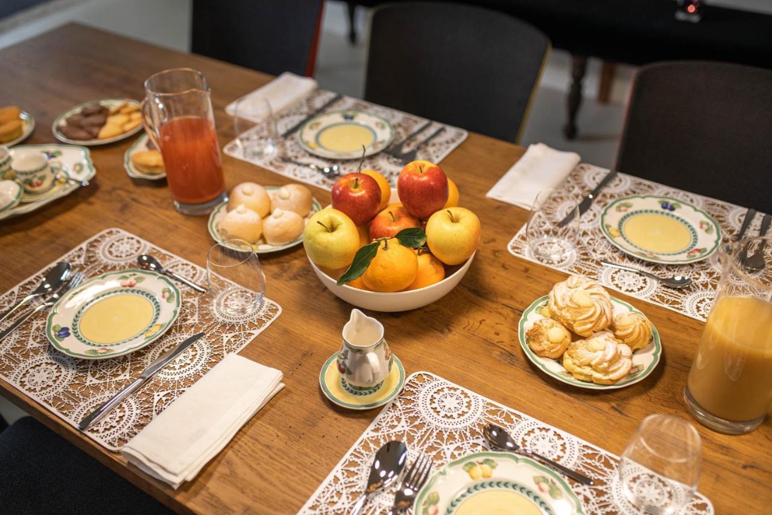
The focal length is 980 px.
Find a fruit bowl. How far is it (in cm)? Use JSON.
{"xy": [396, 297], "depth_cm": 136.7}
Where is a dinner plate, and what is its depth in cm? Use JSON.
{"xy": [496, 488], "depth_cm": 117.4}
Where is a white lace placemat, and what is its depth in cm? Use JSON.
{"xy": [457, 437], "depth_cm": 124.3}
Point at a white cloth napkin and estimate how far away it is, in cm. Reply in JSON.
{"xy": [202, 420], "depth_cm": 125.5}
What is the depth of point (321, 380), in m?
1.305
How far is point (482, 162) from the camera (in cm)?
177.3
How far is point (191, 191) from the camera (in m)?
1.634
